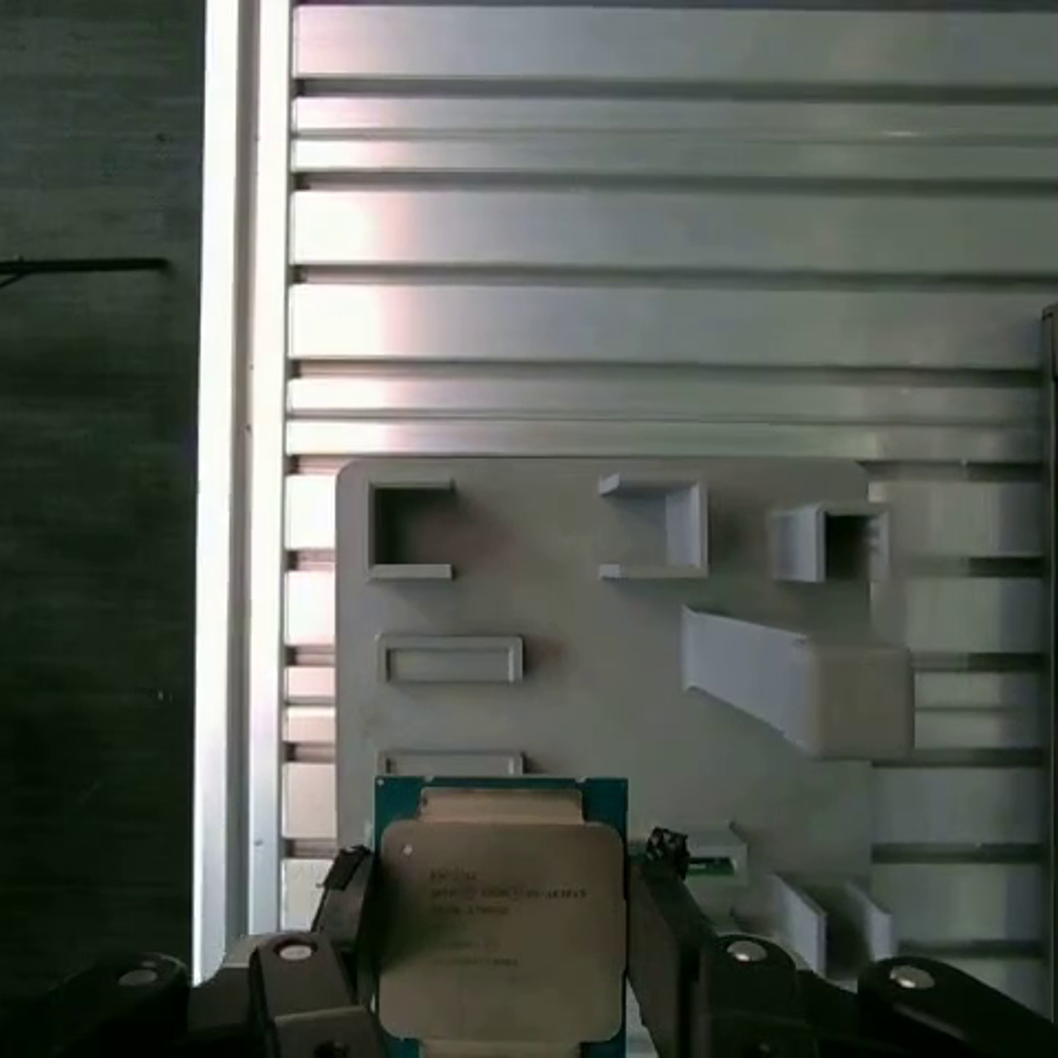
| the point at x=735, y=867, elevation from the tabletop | 0.03 m |
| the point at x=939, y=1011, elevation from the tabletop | 0.26 m |
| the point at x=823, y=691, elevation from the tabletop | 0.15 m |
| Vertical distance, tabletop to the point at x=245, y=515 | 0.00 m |
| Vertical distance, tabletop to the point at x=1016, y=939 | 0.00 m |
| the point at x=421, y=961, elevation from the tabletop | 0.21 m |
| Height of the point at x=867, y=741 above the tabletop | 0.15 m |
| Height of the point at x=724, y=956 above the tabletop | 0.25 m |
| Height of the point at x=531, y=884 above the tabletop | 0.21 m |
